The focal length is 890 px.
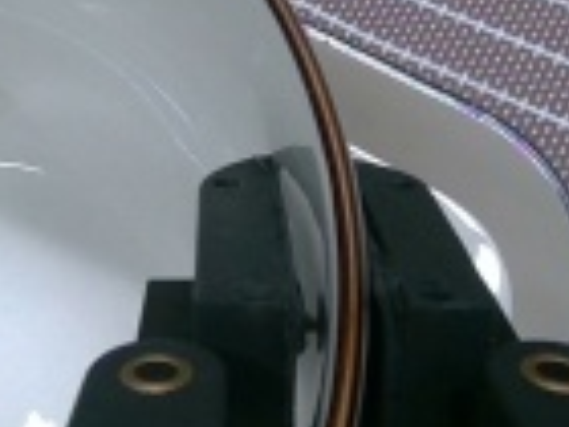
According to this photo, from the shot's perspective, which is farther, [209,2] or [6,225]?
[6,225]

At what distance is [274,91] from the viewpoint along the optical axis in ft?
0.280

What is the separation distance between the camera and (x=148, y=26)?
99 millimetres

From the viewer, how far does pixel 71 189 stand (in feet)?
0.418

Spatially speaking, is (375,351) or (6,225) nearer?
(375,351)

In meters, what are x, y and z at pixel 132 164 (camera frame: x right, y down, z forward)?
(-0.021, -0.007, 0.120)

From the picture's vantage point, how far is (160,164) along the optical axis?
117 millimetres

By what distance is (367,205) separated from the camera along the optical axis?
8.8 cm

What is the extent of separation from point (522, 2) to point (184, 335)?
4.99 inches

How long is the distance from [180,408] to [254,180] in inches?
1.28

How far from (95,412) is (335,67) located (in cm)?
10.2

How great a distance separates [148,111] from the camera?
0.364 feet

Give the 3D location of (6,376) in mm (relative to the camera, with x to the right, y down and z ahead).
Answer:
(-42, 25, 132)

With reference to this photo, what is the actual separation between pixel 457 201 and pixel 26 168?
7.1cm

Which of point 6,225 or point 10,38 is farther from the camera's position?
point 6,225

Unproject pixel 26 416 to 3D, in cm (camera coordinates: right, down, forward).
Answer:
(-3.8, 3.0, 13.0)

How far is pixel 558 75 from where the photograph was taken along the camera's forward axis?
0.557 ft

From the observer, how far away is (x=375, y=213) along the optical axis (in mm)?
87

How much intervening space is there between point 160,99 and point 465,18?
0.088 metres

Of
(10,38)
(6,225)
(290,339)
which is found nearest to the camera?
(290,339)

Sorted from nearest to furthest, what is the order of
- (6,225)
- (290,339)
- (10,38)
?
(290,339) < (10,38) < (6,225)

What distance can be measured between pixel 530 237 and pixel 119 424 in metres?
0.097

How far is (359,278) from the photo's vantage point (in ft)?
0.246
